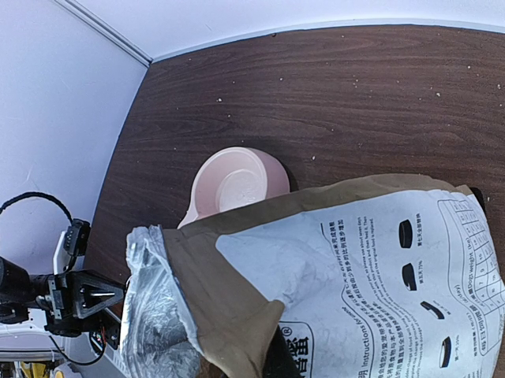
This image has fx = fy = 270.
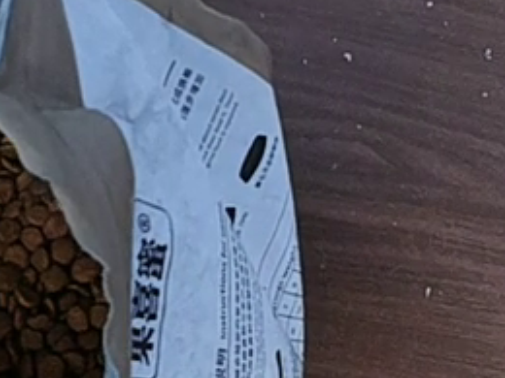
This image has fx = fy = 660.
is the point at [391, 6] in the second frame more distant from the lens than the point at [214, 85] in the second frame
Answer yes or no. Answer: Yes.
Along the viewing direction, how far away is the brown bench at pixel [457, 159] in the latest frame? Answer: 45 centimeters.
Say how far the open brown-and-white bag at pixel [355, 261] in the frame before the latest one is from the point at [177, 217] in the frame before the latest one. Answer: 42 centimeters.
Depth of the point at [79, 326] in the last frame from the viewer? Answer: 19 centimeters.
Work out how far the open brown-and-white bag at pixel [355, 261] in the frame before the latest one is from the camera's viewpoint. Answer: 13 centimeters.
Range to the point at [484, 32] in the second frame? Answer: 48 centimeters.
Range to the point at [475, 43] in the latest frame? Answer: 48 centimeters.
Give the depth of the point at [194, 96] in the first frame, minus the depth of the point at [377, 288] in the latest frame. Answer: 17 centimeters.
